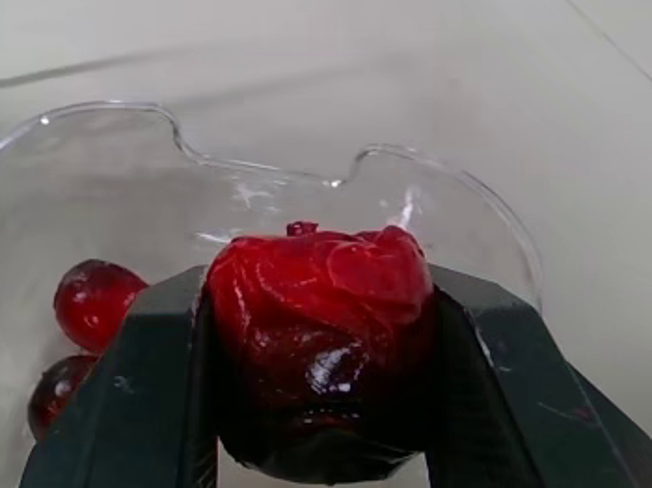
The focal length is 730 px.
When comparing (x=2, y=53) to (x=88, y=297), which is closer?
(x=88, y=297)

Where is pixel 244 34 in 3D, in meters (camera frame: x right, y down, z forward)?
(-0.039, -0.098, 0.338)

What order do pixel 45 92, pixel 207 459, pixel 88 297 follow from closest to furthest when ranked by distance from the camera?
pixel 207 459
pixel 88 297
pixel 45 92

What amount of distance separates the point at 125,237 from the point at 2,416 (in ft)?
0.24

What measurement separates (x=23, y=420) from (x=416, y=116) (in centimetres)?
19.7

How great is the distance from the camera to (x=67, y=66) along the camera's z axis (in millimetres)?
311

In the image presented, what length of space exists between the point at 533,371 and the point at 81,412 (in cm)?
4.2

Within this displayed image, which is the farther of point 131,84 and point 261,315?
point 131,84

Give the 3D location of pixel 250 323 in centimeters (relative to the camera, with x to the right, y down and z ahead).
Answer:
(-0.8, 0.8, 7.7)

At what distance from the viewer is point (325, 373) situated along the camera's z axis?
0.251 feet

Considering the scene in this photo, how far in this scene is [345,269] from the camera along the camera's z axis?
80mm

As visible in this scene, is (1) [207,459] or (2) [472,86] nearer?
(1) [207,459]

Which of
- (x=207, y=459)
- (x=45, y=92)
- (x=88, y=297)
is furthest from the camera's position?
(x=45, y=92)

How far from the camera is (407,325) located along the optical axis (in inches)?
3.10

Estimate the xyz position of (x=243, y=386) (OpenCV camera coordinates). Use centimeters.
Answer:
(-0.9, 1.5, 7.8)

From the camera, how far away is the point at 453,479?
3.03 inches

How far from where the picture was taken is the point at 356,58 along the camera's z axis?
1.101 ft

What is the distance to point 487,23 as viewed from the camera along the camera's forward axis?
0.36 meters

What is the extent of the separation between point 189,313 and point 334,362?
1.6cm

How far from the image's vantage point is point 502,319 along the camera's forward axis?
7.7 centimetres

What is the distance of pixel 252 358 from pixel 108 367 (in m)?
0.02

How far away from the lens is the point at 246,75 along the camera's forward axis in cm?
32.0

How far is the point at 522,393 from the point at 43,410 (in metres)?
0.17
